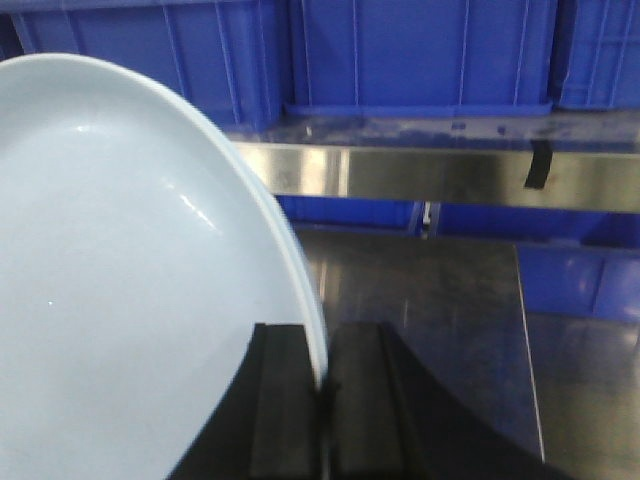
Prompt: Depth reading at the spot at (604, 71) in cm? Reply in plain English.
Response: Close to 58.9 cm.

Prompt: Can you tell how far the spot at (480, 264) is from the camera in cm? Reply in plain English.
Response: Depth: 49.2 cm.

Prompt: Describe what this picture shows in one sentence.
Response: A smooth white rounded object, like a bowl or plate, is close to the camera by dark gripper fingers, with metal surfaces and blue plastic containers behind it.

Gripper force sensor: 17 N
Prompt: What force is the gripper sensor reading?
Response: The gripper force sensor reads 17 N.

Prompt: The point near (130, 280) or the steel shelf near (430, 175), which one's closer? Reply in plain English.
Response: The closer one is the point near (130, 280).

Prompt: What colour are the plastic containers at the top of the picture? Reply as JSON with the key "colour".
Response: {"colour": "blue"}

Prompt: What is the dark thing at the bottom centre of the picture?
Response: The robot's gripper fingers

